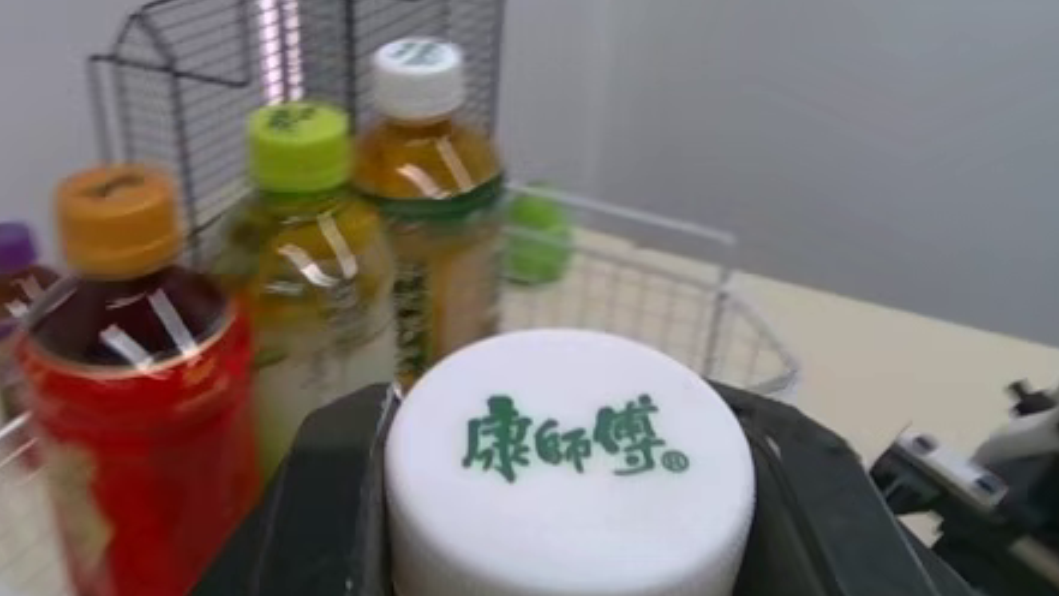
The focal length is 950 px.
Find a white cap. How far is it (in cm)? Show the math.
Position in the image: (567, 479)
Opposite edges: (392, 527), (750, 527)
Span in the image = 750 - 392 = 358 px
Physical span ~ 2.8 cm
Depth = focal length * physical span / span in the image = 950 * 2.8 / 358 = 7.4 cm
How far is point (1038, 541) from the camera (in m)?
0.224
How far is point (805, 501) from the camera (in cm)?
7.2
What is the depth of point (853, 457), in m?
0.076
